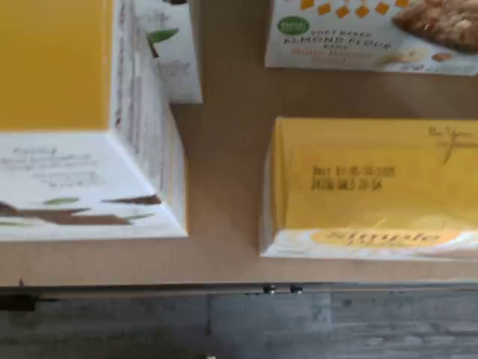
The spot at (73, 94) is 19.6 cm above the work surface.
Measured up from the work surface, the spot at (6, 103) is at 19.6 cm.
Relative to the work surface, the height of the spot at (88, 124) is 19.5 cm.
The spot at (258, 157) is 0.0 cm above the work surface.
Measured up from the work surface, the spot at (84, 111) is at 19.6 cm.
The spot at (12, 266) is 0.0 cm above the work surface.
